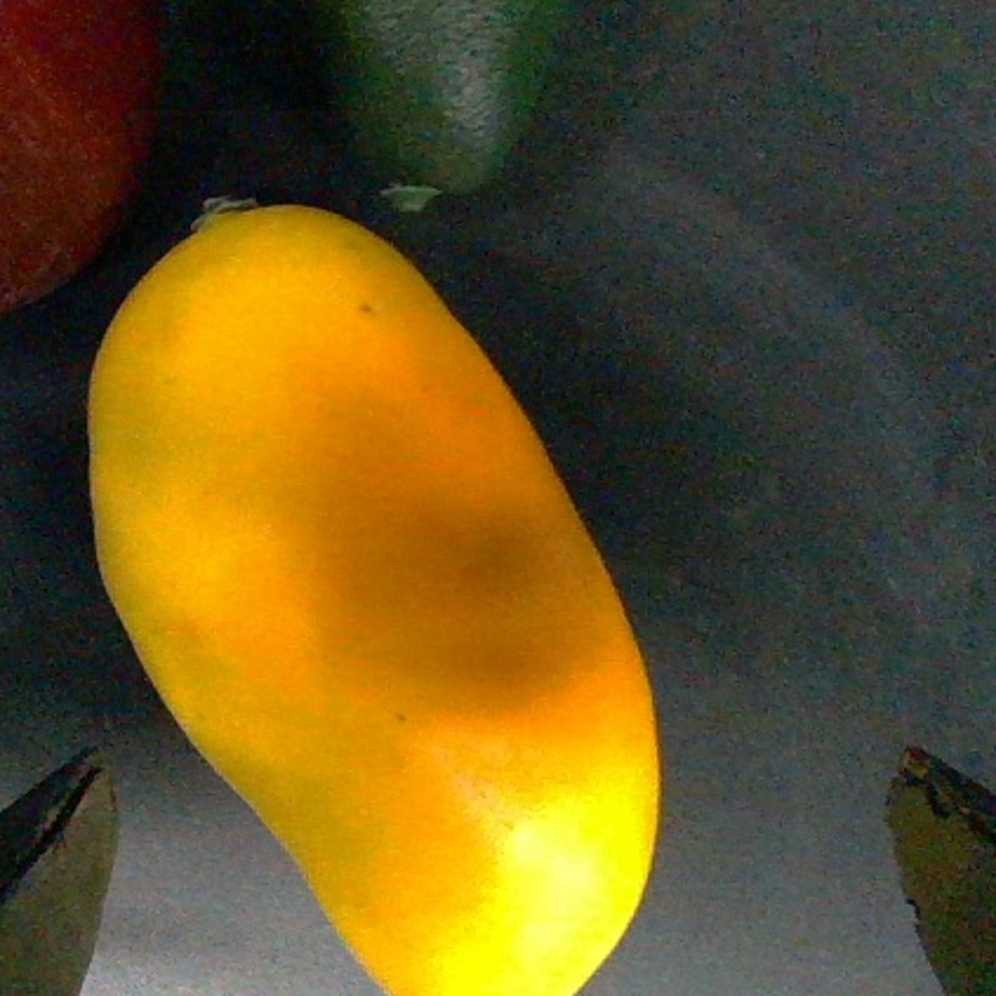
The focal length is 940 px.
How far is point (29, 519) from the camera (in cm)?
14.1
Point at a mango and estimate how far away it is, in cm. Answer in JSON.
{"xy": [370, 608], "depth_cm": 10.2}
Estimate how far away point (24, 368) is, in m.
0.14
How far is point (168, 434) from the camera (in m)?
0.10
